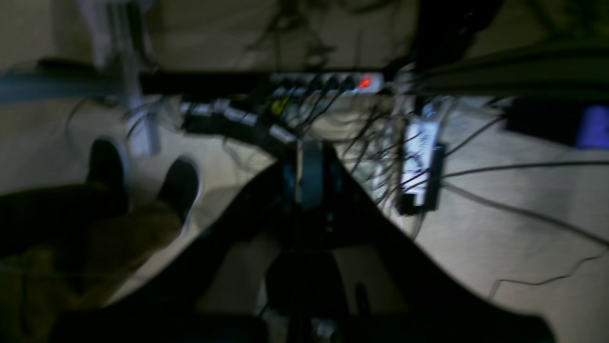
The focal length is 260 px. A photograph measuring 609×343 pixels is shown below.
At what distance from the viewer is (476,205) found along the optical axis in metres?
0.50

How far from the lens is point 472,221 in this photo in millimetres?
505

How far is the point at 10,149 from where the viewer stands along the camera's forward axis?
1.505 ft

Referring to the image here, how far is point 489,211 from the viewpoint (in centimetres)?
49.6

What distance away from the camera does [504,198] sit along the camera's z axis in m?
0.49
